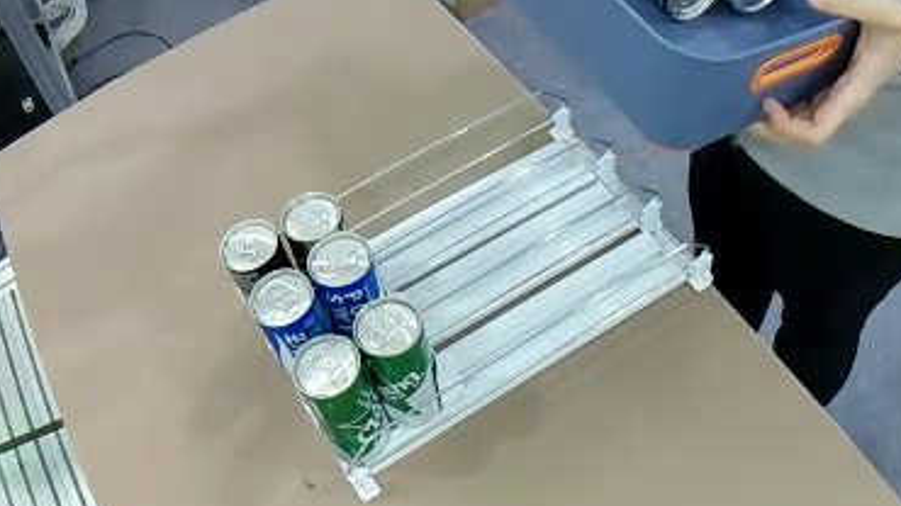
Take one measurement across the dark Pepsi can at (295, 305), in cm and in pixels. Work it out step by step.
Actual size ≈ 4.7 cm
Endpoints: (263, 328), (313, 294)
Size in pixels = √((313 − 263)² + (328 − 294)²) = 60 px
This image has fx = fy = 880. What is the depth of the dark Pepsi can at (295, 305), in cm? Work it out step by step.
Depth = focal length × actual size ÷ size in pixels = 880 × 4.7 ÷ 60 = 68.9 cm
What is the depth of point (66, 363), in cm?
78.7
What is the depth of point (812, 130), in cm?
55.5
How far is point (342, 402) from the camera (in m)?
0.63
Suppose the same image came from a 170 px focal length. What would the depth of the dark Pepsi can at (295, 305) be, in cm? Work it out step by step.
Depth = focal length × actual size ÷ size in pixels = 170 × 4.7 ÷ 60 = 13.3 cm
